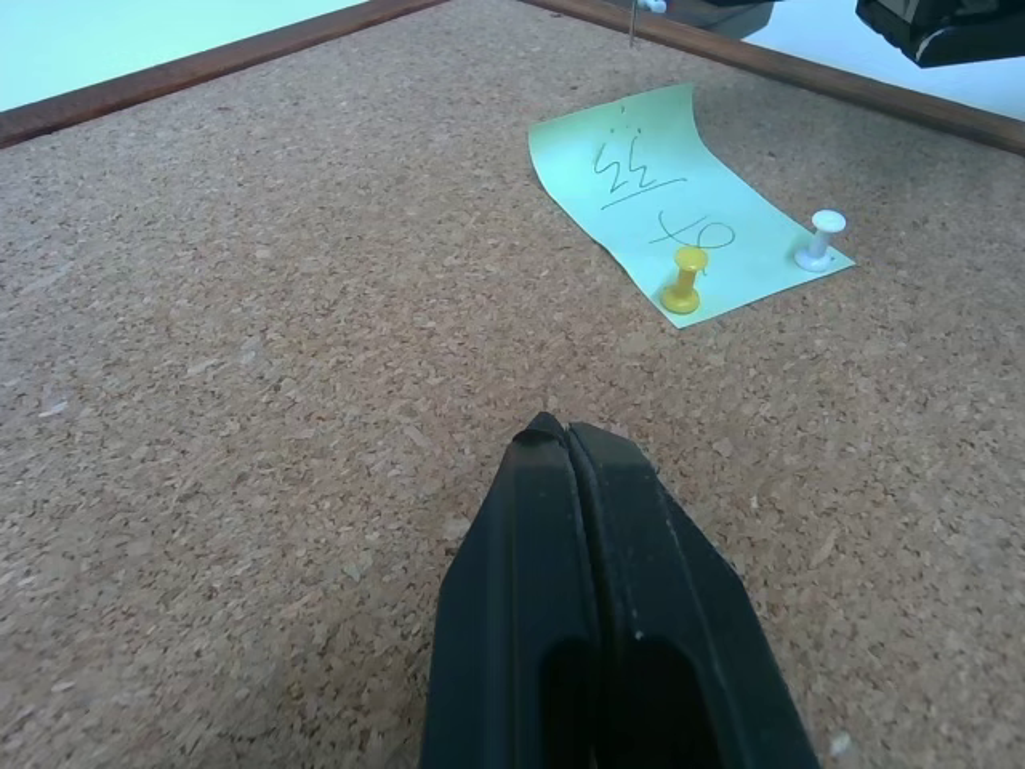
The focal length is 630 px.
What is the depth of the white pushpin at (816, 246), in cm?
13.8
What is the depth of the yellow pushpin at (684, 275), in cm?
13.2
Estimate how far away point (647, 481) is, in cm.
8.0
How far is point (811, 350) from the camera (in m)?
0.125
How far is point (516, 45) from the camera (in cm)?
22.8
